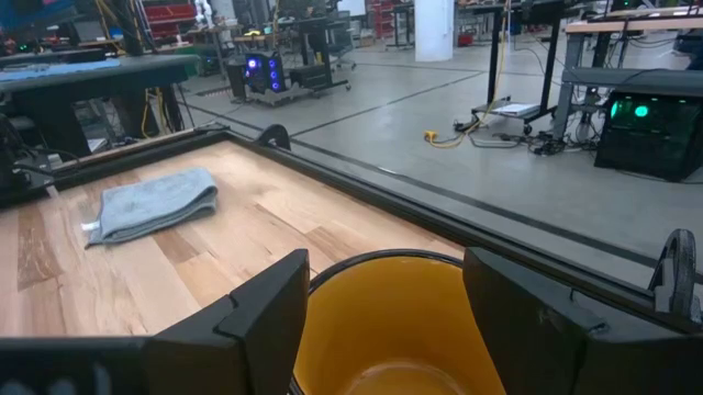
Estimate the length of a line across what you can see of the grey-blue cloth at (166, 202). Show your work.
True span: about 15.9 cm
Opposite edges: (96, 220), (217, 190)
Apparent span = sqrt((217 - 96)^2 + (220 - 190)^2) = 125 px
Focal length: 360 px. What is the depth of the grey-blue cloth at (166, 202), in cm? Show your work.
Distance = focal length * true span / apparent span = 360 * 15.9 / 125 = 45.8 cm
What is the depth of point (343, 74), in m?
5.286
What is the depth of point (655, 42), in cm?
273.1
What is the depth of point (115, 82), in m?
0.941
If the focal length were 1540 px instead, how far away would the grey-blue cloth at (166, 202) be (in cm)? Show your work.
Distance = focal length * true span / apparent span = 1540 * 15.9 / 125 = 195.9 cm
